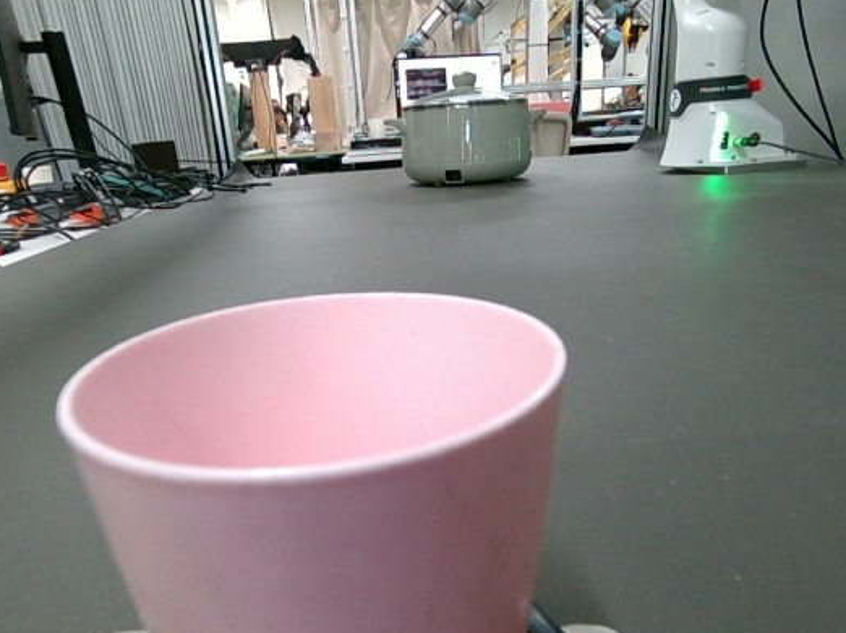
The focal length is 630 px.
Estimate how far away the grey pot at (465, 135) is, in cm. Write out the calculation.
Actual size ~ 23.6 cm
Edge pixels: (403, 132), (531, 123)
Size in the image = sqrt((531 - 403)**2 + (132 - 123)**2) = 128 px
Depth = focal length * actual size / size in the image = 630 * 23.6 / 128 = 116.2 cm
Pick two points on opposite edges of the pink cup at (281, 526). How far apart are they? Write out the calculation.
Actual size ~ 6.2 cm
Edge pixels: (104, 526), (542, 526)
Size in the image = 542 - 104 = 438 px
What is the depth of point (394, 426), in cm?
13.9
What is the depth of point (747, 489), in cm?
19.8
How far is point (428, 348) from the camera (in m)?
0.134
